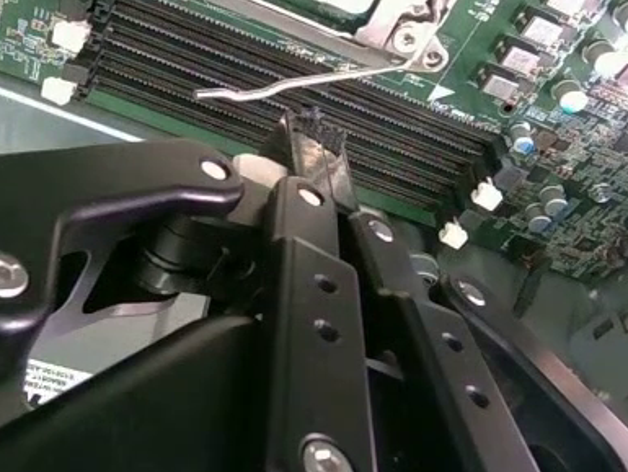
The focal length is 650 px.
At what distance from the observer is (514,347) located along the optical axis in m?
0.11

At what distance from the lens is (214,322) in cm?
9.0

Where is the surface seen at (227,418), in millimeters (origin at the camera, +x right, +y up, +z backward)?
(-10, -21, -76)

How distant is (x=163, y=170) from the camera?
0.349ft

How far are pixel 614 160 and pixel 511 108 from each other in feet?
0.15

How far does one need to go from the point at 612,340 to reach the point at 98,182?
19.0 centimetres

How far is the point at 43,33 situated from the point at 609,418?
187 millimetres

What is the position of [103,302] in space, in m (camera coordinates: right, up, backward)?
(-0.035, -0.011, -0.107)

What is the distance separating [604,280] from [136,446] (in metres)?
0.25

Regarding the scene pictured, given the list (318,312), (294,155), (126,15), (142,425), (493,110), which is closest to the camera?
(142,425)

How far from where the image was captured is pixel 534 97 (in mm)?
214

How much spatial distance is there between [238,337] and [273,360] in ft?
0.04

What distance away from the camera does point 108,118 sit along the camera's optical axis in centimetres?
21.7

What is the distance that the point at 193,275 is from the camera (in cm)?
11.4

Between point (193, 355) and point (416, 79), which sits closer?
point (193, 355)

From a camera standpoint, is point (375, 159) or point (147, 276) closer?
point (147, 276)

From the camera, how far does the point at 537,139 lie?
22.2 centimetres

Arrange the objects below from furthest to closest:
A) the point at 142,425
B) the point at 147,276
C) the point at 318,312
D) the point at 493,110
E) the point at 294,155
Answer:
the point at 493,110 > the point at 294,155 > the point at 147,276 > the point at 318,312 > the point at 142,425

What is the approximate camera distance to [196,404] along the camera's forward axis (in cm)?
7.6

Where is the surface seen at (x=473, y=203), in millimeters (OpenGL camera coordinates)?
(53, 11, -223)

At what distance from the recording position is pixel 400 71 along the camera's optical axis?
206 mm

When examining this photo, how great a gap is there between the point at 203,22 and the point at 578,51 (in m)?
0.12

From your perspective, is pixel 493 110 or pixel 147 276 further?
pixel 493 110
